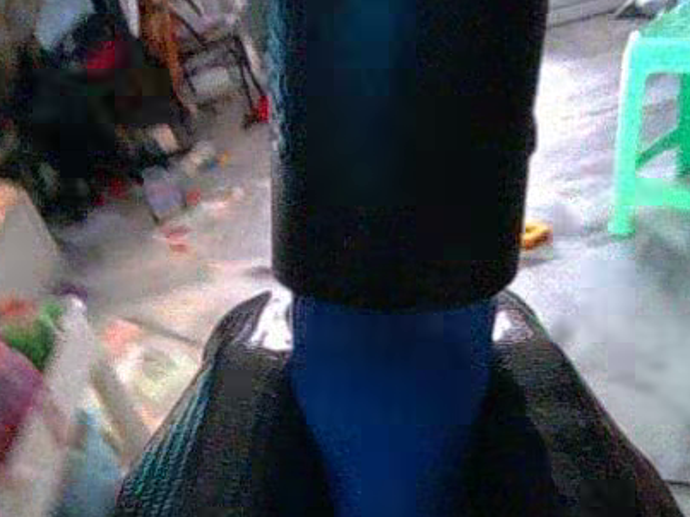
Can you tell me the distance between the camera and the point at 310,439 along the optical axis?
6.4cm

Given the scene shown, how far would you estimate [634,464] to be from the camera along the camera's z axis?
62mm

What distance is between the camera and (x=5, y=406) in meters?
0.825

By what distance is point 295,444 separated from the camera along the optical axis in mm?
63

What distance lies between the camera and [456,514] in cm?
7.2

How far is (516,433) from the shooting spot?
6.4 cm

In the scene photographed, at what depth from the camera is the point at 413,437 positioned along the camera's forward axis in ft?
0.217

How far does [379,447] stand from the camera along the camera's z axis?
0.216 ft

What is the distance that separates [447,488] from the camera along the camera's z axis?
70 millimetres
